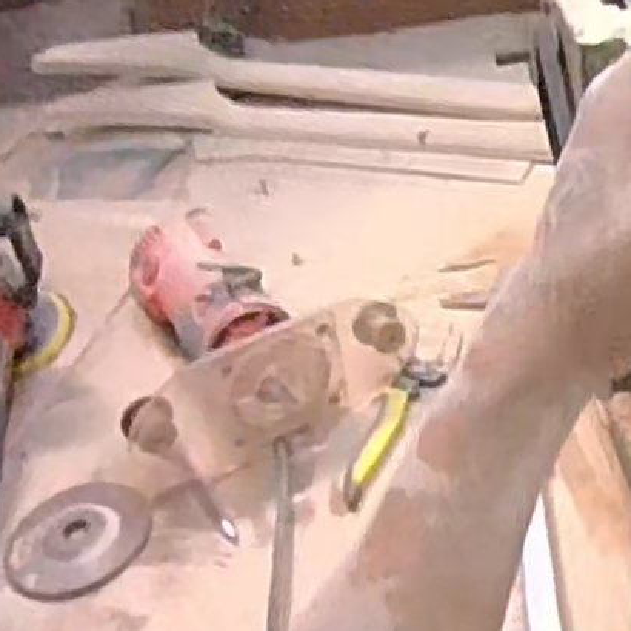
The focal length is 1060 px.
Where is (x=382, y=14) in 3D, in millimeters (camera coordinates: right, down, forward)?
(78, -357, 1221)

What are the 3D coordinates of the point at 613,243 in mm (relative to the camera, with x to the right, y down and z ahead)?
(87, -21, 302)

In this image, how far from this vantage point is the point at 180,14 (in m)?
1.220

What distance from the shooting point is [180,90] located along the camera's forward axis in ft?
3.775

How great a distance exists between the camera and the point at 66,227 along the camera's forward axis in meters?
1.015

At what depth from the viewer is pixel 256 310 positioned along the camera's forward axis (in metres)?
0.754

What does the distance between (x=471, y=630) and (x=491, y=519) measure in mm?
33

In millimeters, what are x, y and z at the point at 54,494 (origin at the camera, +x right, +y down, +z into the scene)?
(-166, 113, 728)

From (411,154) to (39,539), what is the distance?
0.483 metres

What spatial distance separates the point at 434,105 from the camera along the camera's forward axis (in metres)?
1.034

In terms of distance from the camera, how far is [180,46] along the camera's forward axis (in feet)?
3.884

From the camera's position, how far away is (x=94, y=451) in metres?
0.766

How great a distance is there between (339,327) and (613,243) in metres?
0.429

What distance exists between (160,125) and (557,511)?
2.151 ft

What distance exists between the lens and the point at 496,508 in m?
0.331

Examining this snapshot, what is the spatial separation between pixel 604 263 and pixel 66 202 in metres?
0.812

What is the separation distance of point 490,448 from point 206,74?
2.952 feet

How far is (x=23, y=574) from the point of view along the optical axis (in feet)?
2.208
